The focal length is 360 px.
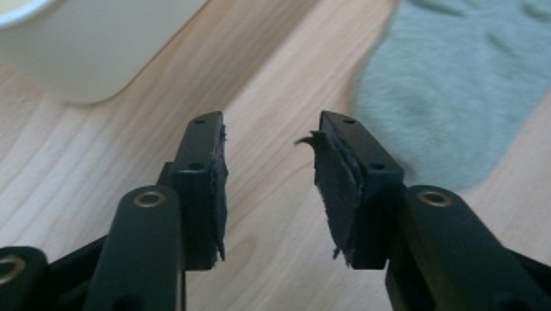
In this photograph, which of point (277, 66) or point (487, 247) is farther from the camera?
point (277, 66)

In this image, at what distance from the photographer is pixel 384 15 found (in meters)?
0.184

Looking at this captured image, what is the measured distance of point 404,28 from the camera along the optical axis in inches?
7.21

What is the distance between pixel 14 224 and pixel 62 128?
0.045 m

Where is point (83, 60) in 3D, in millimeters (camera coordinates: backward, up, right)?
(-119, 33, -67)

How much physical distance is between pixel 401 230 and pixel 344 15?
135 mm

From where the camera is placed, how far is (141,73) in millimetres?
163

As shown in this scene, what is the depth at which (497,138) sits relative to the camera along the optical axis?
0.580 feet

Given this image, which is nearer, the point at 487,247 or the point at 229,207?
the point at 487,247

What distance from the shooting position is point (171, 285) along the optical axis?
0.179ft

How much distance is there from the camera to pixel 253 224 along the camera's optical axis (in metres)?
0.156

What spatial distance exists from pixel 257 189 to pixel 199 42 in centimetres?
7.6

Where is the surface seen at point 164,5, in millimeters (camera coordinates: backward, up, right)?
(-139, 60, -44)

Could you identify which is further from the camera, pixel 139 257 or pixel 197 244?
pixel 197 244

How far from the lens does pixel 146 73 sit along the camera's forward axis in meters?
0.164

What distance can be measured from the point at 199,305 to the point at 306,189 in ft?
0.218

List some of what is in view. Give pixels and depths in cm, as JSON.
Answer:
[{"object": "sock", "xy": [477, 57], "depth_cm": 18.5}]

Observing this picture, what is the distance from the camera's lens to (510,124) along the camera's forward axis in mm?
179
